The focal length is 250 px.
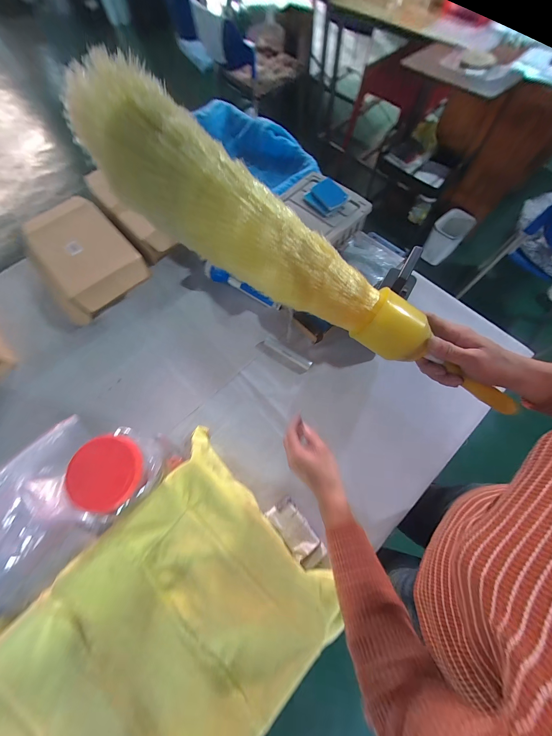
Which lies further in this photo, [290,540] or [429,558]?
[290,540]

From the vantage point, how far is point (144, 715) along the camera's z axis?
0.355 metres

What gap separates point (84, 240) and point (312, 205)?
626 mm

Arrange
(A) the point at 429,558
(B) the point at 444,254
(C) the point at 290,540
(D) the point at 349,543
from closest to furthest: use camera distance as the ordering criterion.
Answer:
(D) the point at 349,543 < (A) the point at 429,558 < (C) the point at 290,540 < (B) the point at 444,254

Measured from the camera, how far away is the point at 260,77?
1680 millimetres

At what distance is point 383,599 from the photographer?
0.278 metres

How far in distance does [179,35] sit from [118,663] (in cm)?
282.5

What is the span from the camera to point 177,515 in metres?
0.434

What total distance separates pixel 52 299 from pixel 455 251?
7.865 ft

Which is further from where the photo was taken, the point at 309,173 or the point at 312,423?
the point at 309,173

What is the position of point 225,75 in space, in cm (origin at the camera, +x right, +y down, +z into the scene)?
(-32.6, -187.8, 163.0)

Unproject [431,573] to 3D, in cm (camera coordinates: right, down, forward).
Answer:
(23.3, 30.7, 38.1)

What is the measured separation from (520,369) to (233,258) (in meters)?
0.329

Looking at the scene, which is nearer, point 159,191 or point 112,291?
point 159,191

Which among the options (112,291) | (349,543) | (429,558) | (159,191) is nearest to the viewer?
(159,191)

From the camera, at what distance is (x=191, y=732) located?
341mm

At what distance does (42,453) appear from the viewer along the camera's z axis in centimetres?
55.8

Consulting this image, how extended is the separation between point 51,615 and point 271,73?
8.984 feet

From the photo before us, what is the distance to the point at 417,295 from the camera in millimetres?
748

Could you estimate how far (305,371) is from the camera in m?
0.630

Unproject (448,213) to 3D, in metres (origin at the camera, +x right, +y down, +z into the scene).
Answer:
(1.175, -1.055, 1.732)

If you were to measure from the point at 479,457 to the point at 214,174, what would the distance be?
0.810 meters

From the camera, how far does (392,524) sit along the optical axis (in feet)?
1.635
